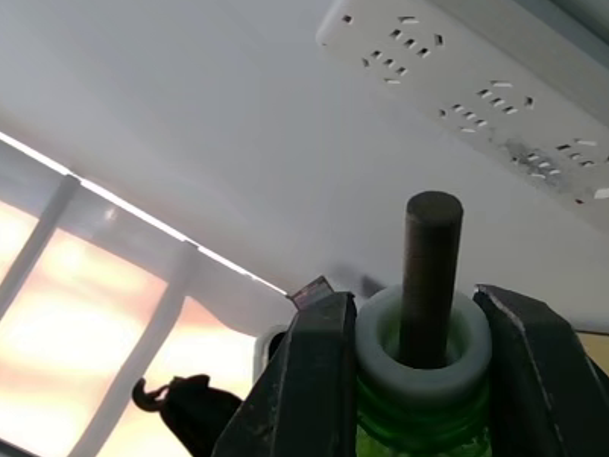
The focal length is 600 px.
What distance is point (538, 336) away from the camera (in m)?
0.075

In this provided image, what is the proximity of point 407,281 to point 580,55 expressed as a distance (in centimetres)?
13.8

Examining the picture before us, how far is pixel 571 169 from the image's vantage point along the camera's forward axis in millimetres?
221

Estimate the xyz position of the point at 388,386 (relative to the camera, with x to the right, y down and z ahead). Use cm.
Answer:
(1.1, 2.1, 7.9)

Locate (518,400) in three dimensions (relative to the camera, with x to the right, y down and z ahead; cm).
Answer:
(2.6, 2.1, 7.0)

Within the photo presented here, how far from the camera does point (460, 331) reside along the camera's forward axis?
8.5 cm

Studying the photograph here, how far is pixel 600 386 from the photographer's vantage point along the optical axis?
67 millimetres

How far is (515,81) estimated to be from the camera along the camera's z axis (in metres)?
0.189

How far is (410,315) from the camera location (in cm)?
8.0

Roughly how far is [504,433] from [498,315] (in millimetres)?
16

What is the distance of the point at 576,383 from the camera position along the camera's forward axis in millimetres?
67

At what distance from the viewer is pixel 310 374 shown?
72mm

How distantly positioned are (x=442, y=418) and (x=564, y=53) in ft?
0.464

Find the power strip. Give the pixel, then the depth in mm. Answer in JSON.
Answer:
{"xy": [549, 113], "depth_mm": 195}
